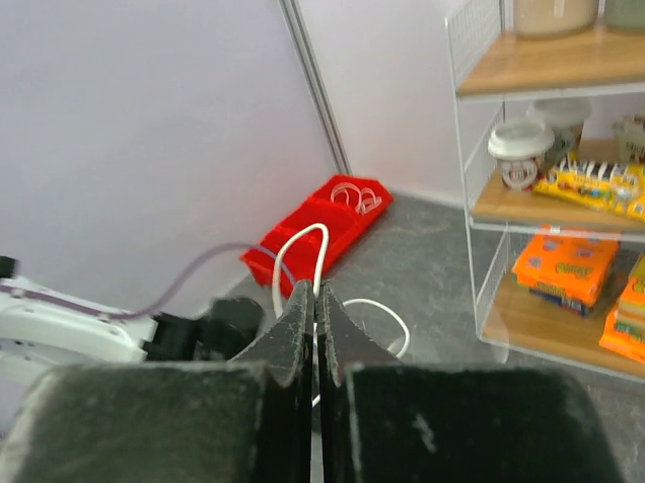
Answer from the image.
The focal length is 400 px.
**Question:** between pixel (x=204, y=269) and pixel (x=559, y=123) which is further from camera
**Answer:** Pixel (x=204, y=269) is deeper.

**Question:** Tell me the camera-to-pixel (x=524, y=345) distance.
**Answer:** It's roughly 23.7 inches from the lens.

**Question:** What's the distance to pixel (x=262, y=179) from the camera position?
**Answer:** Depth: 40.1 inches.

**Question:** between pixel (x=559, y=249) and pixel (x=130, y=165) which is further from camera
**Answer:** Pixel (x=130, y=165).

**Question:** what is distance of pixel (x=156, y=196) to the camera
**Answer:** It's about 33.5 inches away.

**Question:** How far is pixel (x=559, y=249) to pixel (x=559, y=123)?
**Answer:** The distance is about 7.9 inches.

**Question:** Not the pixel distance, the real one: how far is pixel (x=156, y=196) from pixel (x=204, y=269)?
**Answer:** Roughly 8.6 inches.

